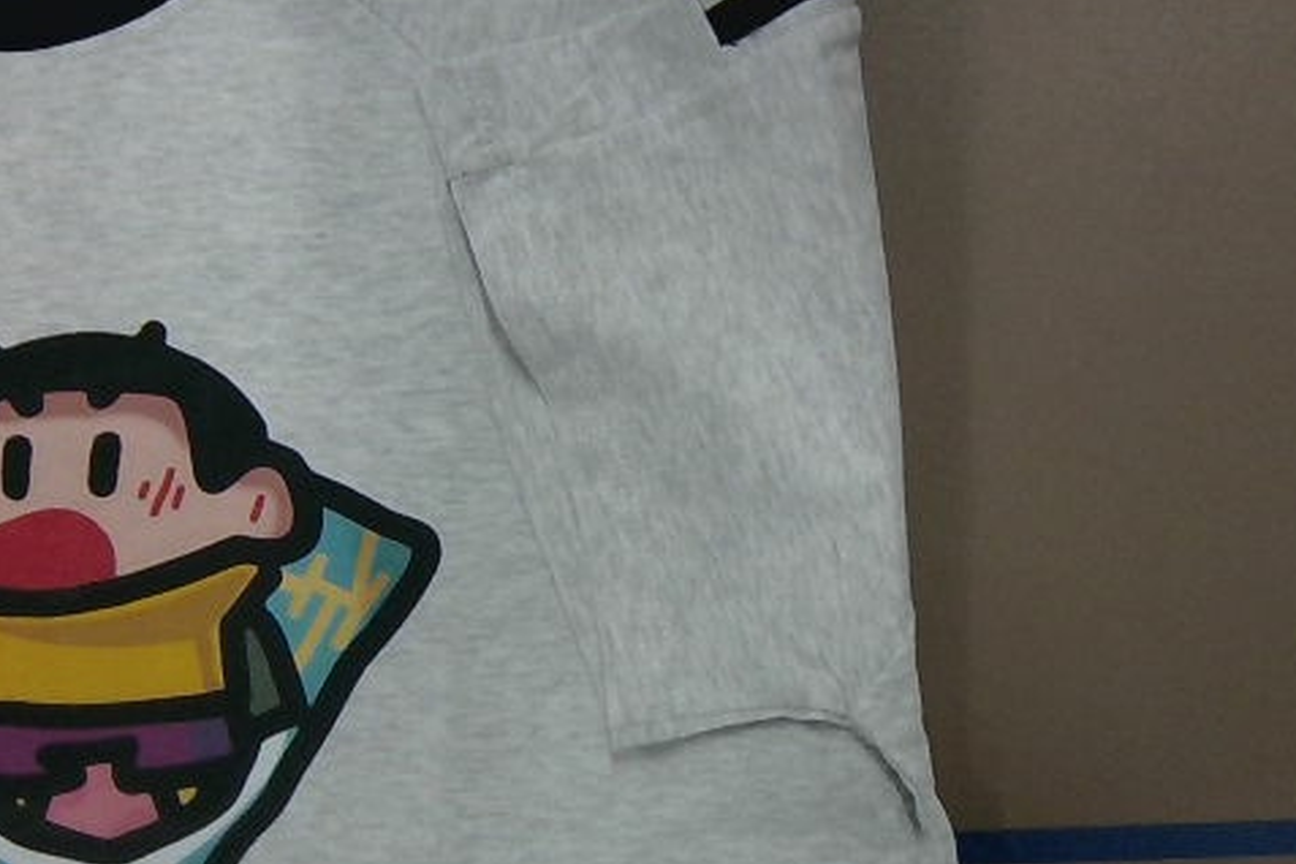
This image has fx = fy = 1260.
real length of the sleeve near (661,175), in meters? 0.208 m.
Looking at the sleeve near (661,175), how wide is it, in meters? Probably around 0.113 m.
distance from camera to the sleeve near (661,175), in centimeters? Approximately 36.4 cm.
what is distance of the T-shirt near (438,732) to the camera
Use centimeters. The T-shirt near (438,732) sits about 36.5 cm away.
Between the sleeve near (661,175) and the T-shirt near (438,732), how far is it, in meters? That's roughly 0.174 m.
